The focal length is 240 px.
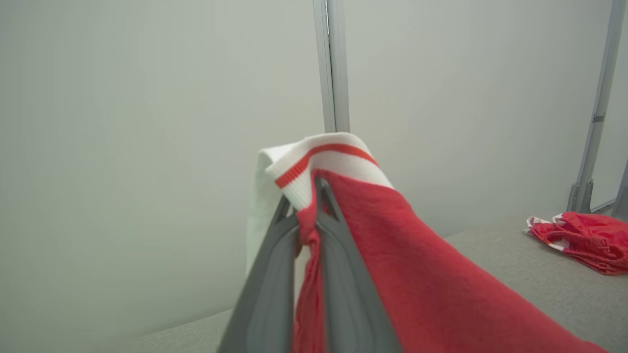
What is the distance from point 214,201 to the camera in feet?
1.960

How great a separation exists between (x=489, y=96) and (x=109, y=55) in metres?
0.990

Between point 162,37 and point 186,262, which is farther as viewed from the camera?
point 186,262

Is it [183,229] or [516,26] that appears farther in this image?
[516,26]

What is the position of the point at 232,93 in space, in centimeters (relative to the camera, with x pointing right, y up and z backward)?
(-18.4, 17.3, -54.2)

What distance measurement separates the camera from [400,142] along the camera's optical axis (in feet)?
2.257

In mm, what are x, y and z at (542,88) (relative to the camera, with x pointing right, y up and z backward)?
(768, 273, -773)

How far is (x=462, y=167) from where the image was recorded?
77.5 cm

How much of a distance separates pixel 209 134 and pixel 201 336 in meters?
0.395

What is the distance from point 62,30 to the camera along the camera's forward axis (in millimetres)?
433

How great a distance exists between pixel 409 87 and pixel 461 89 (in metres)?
0.176

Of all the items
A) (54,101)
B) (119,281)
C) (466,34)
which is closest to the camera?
(54,101)

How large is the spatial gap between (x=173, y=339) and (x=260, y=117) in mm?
446

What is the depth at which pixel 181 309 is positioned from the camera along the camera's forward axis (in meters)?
0.652

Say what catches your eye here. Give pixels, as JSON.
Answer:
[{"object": "garment", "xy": [417, 274]}]

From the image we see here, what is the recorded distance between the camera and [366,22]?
0.577 metres

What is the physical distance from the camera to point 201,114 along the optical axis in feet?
1.762

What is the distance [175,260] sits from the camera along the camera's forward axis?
61.2 centimetres
